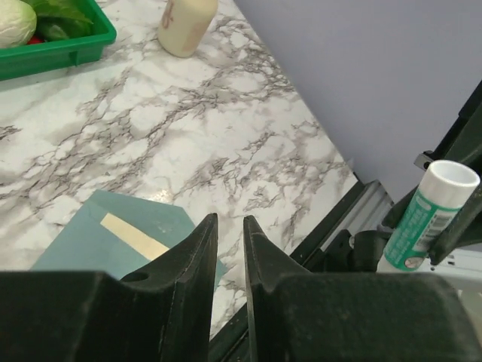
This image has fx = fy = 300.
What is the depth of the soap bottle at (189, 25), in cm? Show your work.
True size: about 7.7 cm
Endpoints: (162, 15), (205, 31)
Size in pixels = sqrt((205 - 162)^2 + (31 - 15)^2) = 46 px
Distance from the camera = focal length * true size / size in pixels = 300 * 7.7 / 46 = 50.2 cm
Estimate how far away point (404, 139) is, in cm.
66.1
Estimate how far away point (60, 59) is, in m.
0.414
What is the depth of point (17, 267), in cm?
32.7
